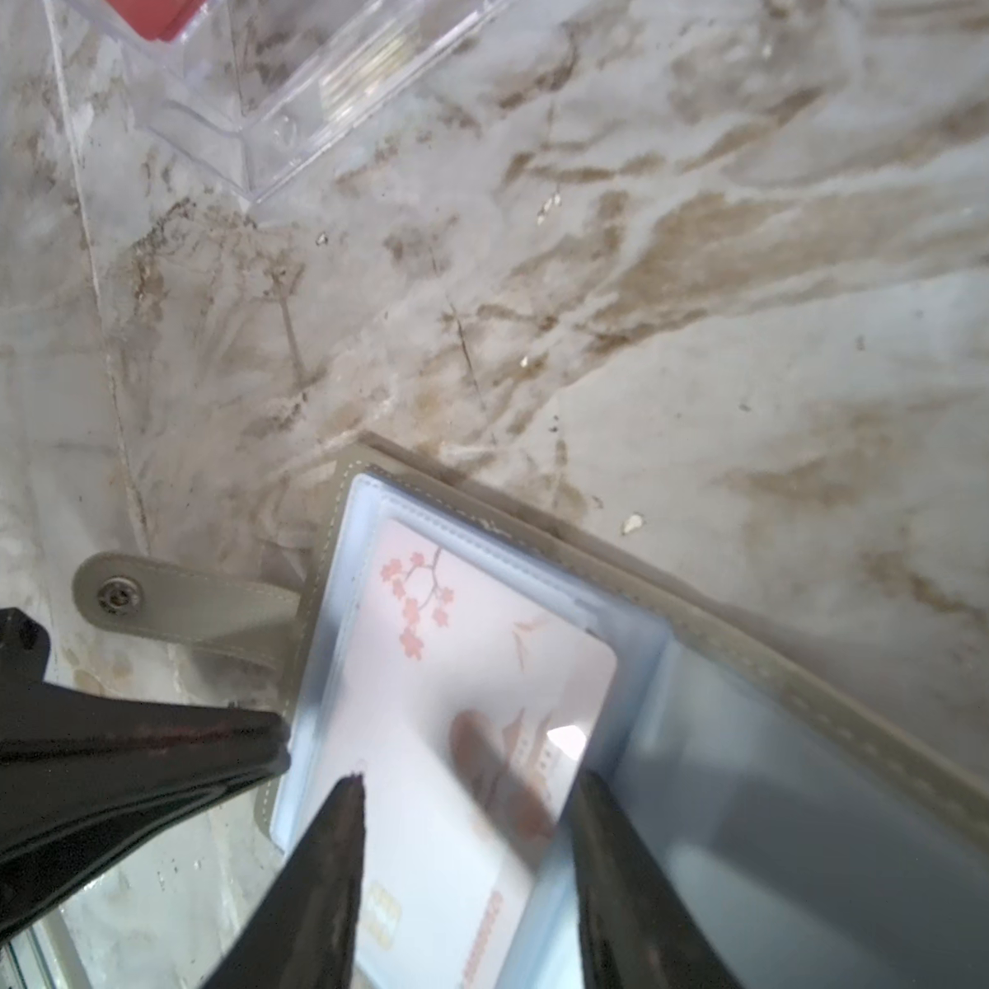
### Say whether the white-pinkish card at pixel column 472, row 685 is less than 4 cm from the pincer tips.
Yes

